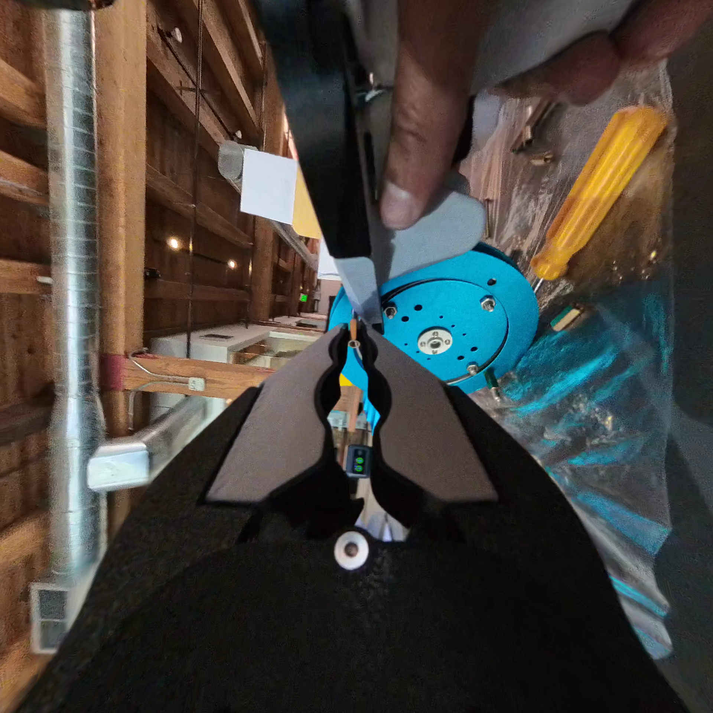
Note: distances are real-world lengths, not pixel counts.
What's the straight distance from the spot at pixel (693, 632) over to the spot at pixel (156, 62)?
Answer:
478.8 cm
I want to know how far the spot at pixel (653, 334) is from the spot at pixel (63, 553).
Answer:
377.7 cm
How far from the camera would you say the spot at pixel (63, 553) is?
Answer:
243.8 cm
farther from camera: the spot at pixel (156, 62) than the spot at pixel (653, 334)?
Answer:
yep
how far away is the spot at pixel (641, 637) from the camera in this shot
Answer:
10.3 cm
